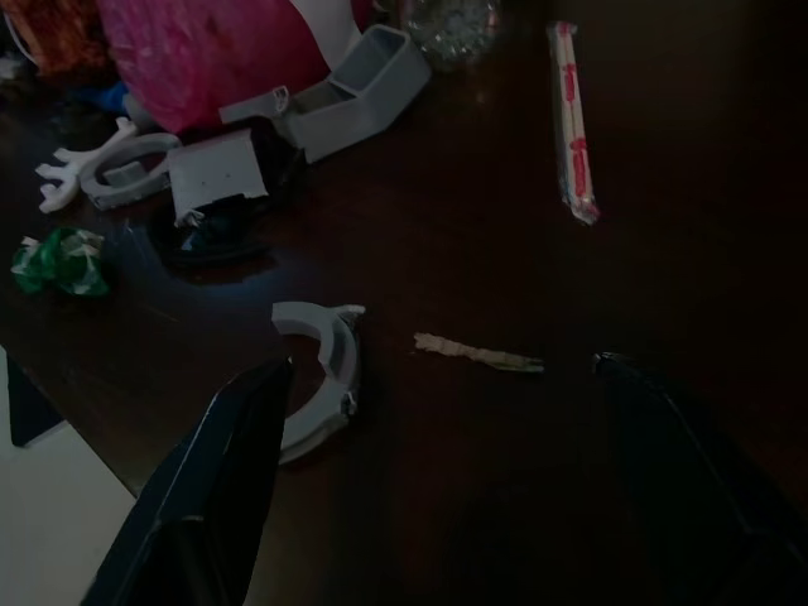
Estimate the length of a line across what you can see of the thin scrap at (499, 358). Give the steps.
Real size ~ 4.9 cm
Endpoints: (416, 340), (544, 369)
Size in the image = sqrt((544 - 416)**2 + (369 - 340)**2) = 131 px
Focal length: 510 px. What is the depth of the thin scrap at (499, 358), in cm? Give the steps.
Distance from the camera = focal length * real size / size in the image = 510 * 4.9 / 131 = 19.1 cm
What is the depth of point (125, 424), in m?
0.201
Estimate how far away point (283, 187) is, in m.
0.283
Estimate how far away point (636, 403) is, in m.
0.093
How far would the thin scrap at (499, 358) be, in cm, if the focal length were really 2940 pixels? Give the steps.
Distance from the camera = focal length * real size / size in the image = 2940 * 4.9 / 131 = 110.0 cm
